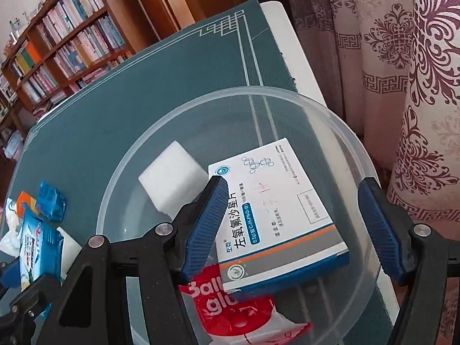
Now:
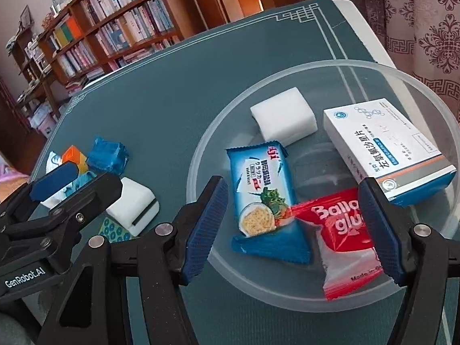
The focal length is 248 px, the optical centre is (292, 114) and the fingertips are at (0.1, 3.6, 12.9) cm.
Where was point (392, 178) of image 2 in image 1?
[242, 263]
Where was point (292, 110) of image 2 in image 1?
[175, 170]
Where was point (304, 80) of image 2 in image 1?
[211, 113]
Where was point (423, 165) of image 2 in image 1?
[295, 243]
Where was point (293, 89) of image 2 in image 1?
[175, 143]
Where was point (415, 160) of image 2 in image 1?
[286, 236]
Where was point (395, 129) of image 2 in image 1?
[277, 187]
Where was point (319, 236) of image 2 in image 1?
[197, 315]
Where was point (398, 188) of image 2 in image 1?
[245, 278]
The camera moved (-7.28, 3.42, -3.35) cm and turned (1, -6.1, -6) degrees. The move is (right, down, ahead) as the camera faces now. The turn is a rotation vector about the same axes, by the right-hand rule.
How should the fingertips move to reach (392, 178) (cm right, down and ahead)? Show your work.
Same point in image 1: (242, 263)
Lens distortion: too large to triangulate
Depth by eye ≈ 13.9 cm
Right of the camera ≈ 6.1 cm
Down from the camera ≈ 3.9 cm
Offset = (right, down, depth) − fingertips = (6.1, 3.9, 13.9) − (0.1, 3.6, 12.9) = (6.0, 0.3, 1.0) cm
If I closed now, would that point be between the fingertips? no
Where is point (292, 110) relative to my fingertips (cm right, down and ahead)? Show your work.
Same point in image 1: (175, 170)
Lens distortion: too large to triangulate
Depth by eye ≈ 22.5 cm
Right of the camera = (x − centre x) × depth ÷ focal length = (292 − 292) × 22.5 ÷ 248 = 0.0 cm
Down from the camera = (y − centre y) × depth ÷ focal length = (110 − 114) × 22.5 ÷ 248 = -0.4 cm
Offset = (right, down, depth) − fingertips = (0.0, -0.4, 22.5) − (0.1, 3.6, 12.9) = (-0.1, -4.0, 9.6) cm
If I closed now, would that point be between the fingertips? no
